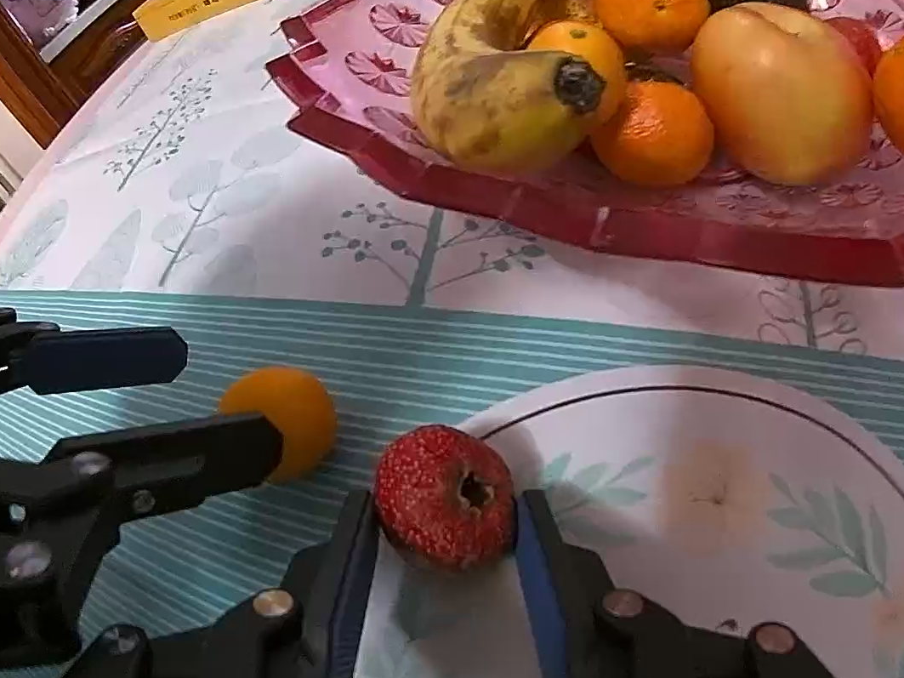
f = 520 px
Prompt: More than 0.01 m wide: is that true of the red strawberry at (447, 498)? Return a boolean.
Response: true

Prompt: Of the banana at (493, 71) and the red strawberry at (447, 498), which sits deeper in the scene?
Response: the red strawberry

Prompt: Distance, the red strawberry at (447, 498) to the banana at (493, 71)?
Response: 8.9 cm

